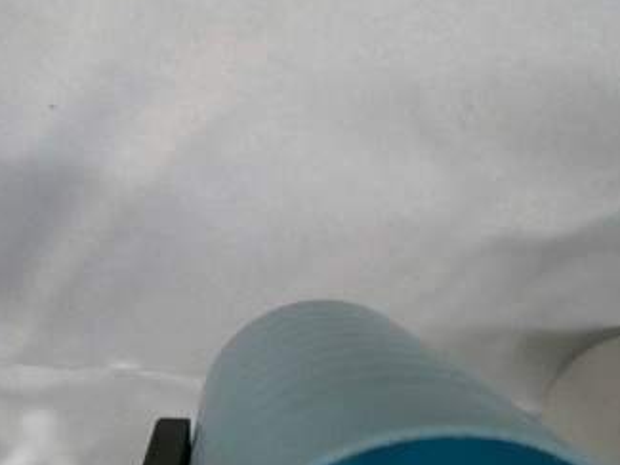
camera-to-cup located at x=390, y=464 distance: 199 mm
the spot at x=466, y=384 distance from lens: 149 mm
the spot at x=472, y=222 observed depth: 333 mm
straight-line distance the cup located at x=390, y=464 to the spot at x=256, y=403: 69 mm
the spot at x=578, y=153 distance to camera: 328 mm
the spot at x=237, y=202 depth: 320 mm
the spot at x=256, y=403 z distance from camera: 144 mm
